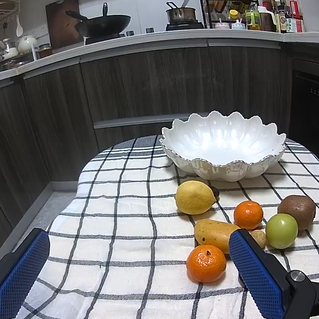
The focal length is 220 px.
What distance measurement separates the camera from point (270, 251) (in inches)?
10.00

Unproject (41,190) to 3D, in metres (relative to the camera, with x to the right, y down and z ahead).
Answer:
(-0.699, 0.186, 1.156)

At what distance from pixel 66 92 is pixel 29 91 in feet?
0.771

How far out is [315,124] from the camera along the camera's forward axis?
707 mm

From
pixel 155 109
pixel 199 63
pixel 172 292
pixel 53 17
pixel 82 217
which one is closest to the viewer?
pixel 172 292

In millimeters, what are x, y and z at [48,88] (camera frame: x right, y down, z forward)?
(-558, -374, 965)

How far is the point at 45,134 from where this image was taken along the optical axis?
42.92 inches

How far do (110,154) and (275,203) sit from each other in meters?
0.428

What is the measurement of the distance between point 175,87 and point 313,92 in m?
0.610

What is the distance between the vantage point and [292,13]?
73.8 cm

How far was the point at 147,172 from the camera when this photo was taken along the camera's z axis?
48.0 centimetres

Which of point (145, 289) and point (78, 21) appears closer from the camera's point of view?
point (145, 289)

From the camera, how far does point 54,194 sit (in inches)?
50.19

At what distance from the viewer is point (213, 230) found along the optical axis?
0.264m

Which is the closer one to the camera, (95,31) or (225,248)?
(225,248)

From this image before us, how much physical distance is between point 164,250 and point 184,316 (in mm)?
103

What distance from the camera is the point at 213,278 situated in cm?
21.5

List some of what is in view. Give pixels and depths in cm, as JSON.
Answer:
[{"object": "kiwi", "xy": [296, 207], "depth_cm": 26.6}, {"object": "green apple", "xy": [281, 230], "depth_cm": 24.1}, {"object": "mango", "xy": [214, 232], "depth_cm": 26.1}, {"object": "checked cloth", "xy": [135, 299], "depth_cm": 21.5}, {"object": "lemon", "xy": [194, 197], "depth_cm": 32.2}, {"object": "white scalloped bowl", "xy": [223, 144], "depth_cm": 55.5}]
